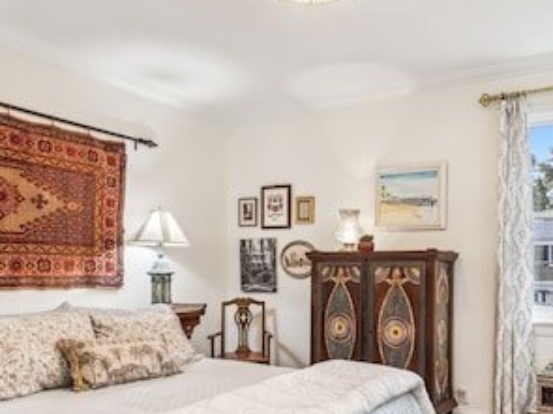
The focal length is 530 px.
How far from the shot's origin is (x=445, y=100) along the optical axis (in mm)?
4110

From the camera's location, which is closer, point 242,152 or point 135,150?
point 135,150

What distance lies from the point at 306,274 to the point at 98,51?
91.5 inches

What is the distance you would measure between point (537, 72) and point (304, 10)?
1.78 m

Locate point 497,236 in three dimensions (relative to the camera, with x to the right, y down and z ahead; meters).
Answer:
(1.58, 0.22, 3.64)

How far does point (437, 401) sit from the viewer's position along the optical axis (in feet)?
11.5

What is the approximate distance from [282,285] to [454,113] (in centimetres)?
208

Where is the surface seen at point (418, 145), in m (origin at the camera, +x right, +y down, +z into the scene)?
(1.13, -0.47, 4.19)

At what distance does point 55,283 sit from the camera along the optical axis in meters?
3.68

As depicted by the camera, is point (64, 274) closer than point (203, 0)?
No

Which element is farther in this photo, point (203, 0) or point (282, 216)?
point (282, 216)

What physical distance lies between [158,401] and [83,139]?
2260 mm

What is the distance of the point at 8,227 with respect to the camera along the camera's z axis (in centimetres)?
348

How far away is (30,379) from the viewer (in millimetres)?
2469

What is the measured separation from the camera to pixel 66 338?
2716mm

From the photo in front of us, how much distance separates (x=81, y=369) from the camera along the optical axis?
2557 mm

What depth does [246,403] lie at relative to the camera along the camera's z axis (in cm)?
199

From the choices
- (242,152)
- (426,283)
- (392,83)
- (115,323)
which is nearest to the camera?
(115,323)

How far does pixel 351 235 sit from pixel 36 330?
2.34m

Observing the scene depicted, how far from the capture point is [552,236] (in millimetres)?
3674

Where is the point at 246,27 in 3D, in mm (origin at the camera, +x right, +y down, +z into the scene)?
(-160, -1063, 3399)

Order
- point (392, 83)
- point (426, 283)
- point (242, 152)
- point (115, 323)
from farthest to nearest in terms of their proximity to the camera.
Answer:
point (242, 152) → point (392, 83) → point (426, 283) → point (115, 323)

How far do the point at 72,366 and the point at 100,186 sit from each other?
1.71 m
